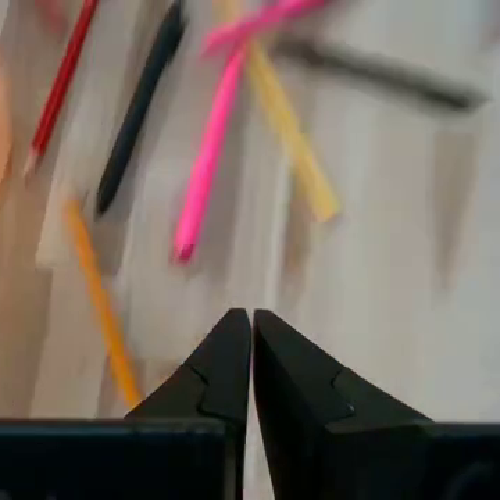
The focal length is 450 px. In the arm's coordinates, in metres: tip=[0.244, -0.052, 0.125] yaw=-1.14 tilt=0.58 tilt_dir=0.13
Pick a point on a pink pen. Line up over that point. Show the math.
Pink pen: pixel (227, 95)
Where the gripper would land: (186, 339)
Error right in the image ≈ 0.020 m
Error up in the image ≈ 0.143 m
Image right, in the arm's axes = (cos(yaw), sin(yaw)) = (cos(-1.14), sin(-1.14)) = (0.418, -0.909)
Image up, in the arm's axes = (-sin(yaw), cos(yaw)) = (0.909, 0.418)
Move = error right × image right + error up × image up = 0.020 × (0.418, -0.909) + 0.143 × (0.909, 0.418) = (0.138, 0.042) m
Goal = tip + move = (0.244, -0.052) + (0.138, 0.042) = (0.382, -0.010) m
Distance to move = √(0.138² + 0.042²) = 0.144 m
Lined up before the move (within 0.02 m)? 0.144 ≥ 0.02, so no
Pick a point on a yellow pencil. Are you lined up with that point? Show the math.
Yellow pencil: pixel (270, 90)
Where the gripper would land: (186, 339)
Error right in the image ≈ 0.048 m
Error up in the image ≈ 0.150 m
Image right, in the arm's axes = (cos(yaw), sin(yaw)) = (cos(-1.14), sin(-1.14)) = (0.418, -0.909)
Image up, in the arm's axes = (-sin(yaw), cos(yaw)) = (0.909, 0.418)
Move = error right × image right + error up × image up = 0.048 × (0.418, -0.909) + 0.150 × (0.909, 0.418) = (0.156, 0.019) m
Goal = tip + move = (0.244, -0.052) + (0.156, 0.019) = (0.400, -0.033) m
Distance to move = √(0.156² + 0.019²) = 0.157 m
Lined up (within 0.02 m)? 0.157 ≥ 0.02, so no
